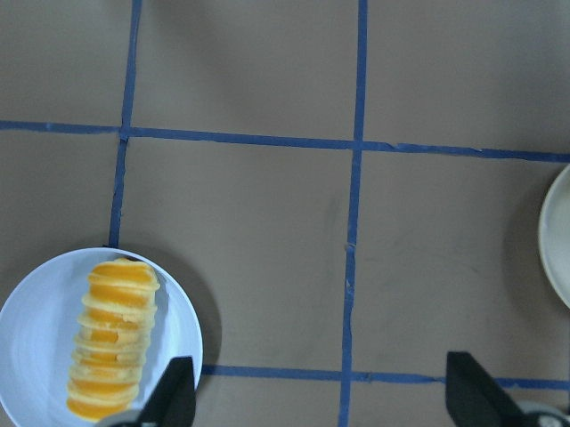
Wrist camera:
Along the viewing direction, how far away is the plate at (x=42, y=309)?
Around 415 mm

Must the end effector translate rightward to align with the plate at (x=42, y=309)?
Nope

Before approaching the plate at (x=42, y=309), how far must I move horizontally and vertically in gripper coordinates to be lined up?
258 mm to the left, 66 mm down

